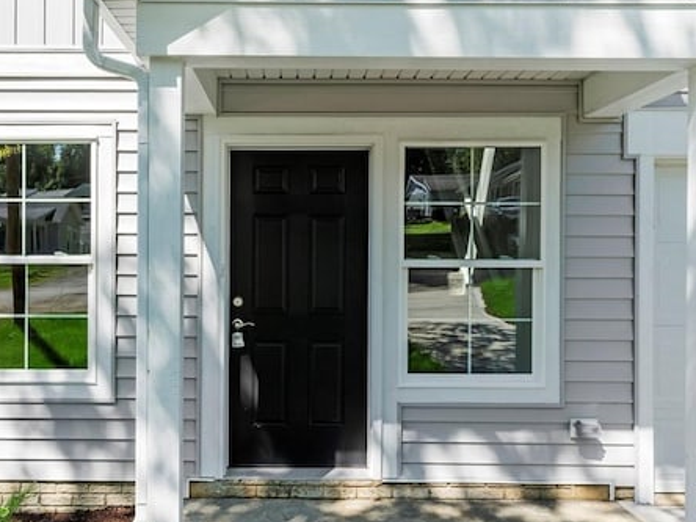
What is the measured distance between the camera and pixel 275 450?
4.34 m

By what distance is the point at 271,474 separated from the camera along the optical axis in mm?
4271

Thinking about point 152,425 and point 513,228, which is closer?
point 152,425

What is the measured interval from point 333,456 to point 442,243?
152 cm

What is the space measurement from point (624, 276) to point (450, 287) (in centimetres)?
106

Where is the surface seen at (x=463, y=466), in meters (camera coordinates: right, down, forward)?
(0.71, 1.27, 4.29)

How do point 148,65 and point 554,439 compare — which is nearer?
point 148,65

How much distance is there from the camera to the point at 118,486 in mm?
4100

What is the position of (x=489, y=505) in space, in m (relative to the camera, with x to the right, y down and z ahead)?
(0.85, 1.47, 4.18)

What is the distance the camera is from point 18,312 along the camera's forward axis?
161 inches

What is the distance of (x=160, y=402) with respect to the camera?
114 inches

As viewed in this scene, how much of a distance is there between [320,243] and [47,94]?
6.24 ft

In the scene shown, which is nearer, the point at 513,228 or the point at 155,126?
the point at 155,126

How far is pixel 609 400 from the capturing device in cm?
435

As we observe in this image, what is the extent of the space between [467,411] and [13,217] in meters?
3.05

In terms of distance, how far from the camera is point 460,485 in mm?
4272

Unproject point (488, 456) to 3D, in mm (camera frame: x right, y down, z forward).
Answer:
(859, 1209, 4295)

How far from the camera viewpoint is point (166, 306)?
9.61 feet

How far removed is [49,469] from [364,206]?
8.31 ft

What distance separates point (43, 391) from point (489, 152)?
10.2 ft

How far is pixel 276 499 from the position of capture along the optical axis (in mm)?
4117
